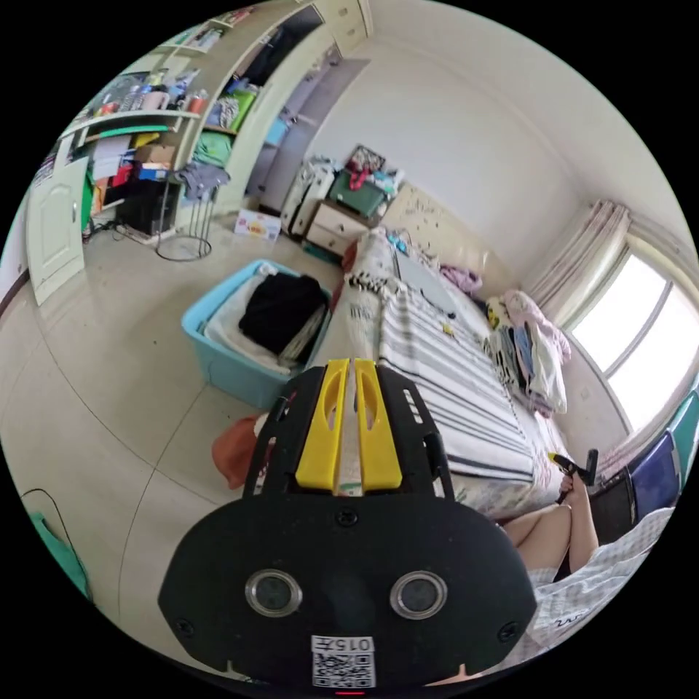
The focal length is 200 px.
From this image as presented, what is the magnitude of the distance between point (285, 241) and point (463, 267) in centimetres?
216.1

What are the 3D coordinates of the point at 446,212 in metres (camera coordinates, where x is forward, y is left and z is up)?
(1.928, -1.124, 1.710)

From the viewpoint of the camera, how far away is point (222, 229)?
143.6cm

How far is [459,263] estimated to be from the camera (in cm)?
223.9

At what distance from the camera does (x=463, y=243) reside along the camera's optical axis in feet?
6.906

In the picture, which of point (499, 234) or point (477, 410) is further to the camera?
point (499, 234)

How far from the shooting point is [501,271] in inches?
87.50

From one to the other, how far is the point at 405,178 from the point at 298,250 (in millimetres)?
1512

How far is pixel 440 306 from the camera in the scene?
0.982 metres

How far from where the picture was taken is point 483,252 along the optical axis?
213.2 centimetres

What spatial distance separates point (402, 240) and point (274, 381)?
1899mm

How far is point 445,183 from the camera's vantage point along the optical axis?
1.736 m

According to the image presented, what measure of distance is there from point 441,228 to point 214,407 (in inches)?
107.02

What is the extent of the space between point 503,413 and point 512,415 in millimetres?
100

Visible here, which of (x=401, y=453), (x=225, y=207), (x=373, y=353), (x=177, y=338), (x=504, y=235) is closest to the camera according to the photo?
(x=401, y=453)

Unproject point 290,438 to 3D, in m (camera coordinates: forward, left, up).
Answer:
(0.073, 0.024, -0.032)

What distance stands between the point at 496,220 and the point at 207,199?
3274 mm

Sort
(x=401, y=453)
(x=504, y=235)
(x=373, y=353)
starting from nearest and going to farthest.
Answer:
(x=401, y=453)
(x=373, y=353)
(x=504, y=235)

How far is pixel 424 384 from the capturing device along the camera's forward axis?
395 mm

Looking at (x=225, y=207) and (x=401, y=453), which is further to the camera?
(x=225, y=207)

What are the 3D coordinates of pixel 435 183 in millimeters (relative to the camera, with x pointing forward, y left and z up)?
(1764, -965, 2007)

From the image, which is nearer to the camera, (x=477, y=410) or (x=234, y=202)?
(x=477, y=410)

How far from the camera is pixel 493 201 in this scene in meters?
1.730
